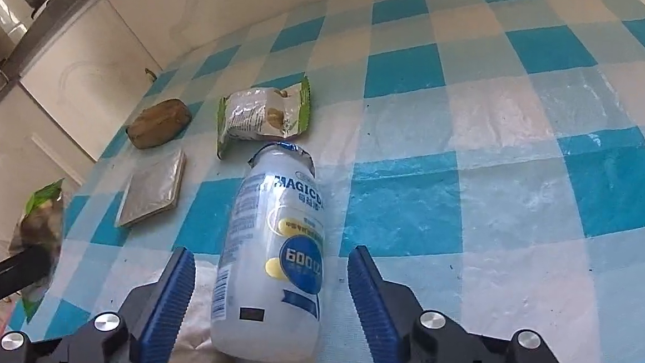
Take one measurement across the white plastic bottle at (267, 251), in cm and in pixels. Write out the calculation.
Real size ≈ 3.7 cm
Edge pixels: (224, 248), (322, 255)
Apparent size = sqrt((322 - 224)^2 + (255 - 248)^2) = 98 px
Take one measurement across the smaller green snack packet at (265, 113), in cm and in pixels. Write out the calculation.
Real size ≈ 6.8 cm
Edge pixels: (217, 128), (309, 101)
Apparent size = sqrt((309 - 217)^2 + (128 - 101)^2) = 96 px
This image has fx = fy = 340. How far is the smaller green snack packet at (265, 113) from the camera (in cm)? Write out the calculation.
Depth = focal length * real size / apparent size = 340 * 6.8 / 96 = 24.1 cm
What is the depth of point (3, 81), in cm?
59.8
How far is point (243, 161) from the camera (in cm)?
23.4
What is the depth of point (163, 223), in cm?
23.0
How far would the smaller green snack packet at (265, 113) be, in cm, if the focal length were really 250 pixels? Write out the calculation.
Depth = focal length * real size / apparent size = 250 * 6.8 / 96 = 17.7 cm
